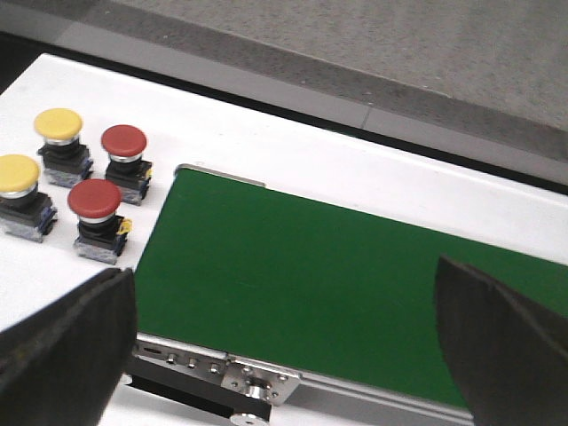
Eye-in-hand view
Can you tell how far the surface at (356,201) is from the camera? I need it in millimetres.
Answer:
490 millimetres
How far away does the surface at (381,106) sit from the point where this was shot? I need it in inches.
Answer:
20.6 inches
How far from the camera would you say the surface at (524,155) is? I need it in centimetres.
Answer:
55.3 centimetres
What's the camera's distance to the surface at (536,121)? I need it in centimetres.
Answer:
49.9 centimetres
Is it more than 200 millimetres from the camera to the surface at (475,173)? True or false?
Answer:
true
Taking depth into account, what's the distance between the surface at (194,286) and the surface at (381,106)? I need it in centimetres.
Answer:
32.6 centimetres
